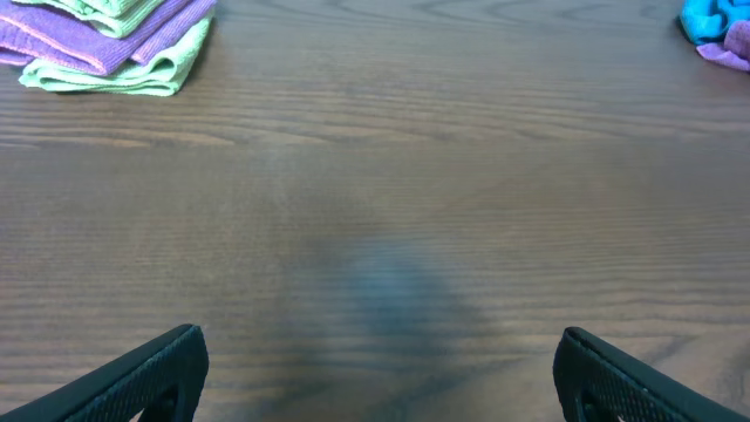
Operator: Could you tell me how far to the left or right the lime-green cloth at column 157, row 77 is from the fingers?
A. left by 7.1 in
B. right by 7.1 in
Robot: A
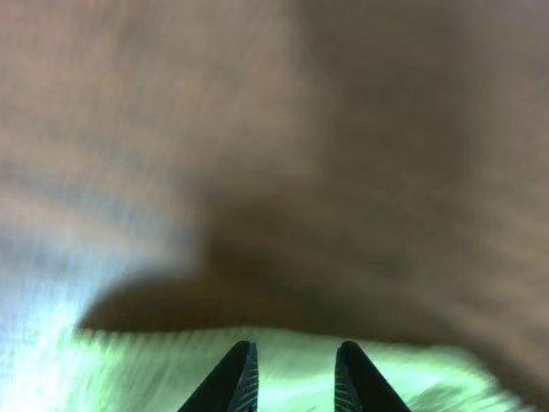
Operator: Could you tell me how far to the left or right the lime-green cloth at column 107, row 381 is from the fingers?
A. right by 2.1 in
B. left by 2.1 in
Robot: B
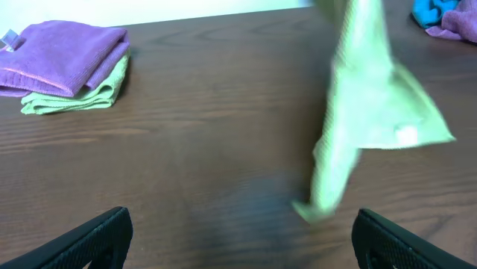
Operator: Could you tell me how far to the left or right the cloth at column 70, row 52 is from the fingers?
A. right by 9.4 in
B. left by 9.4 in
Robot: B
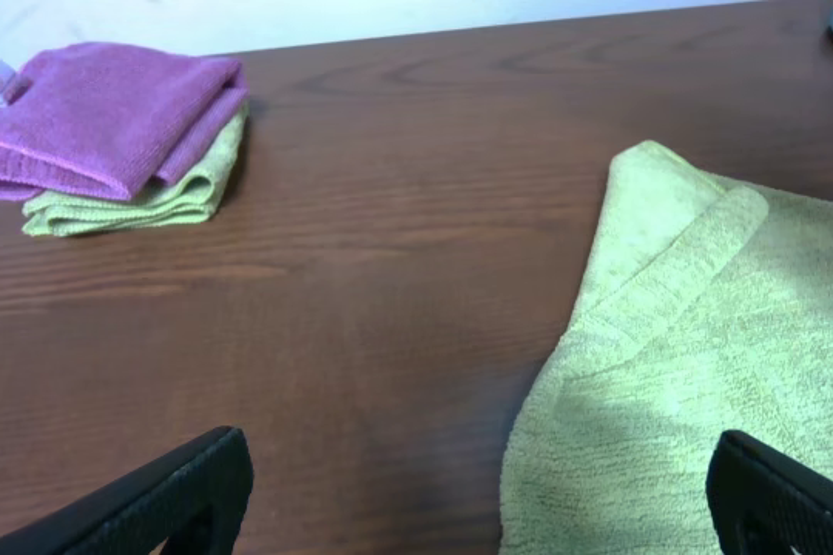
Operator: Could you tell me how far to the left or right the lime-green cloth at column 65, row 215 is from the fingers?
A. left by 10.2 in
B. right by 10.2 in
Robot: A
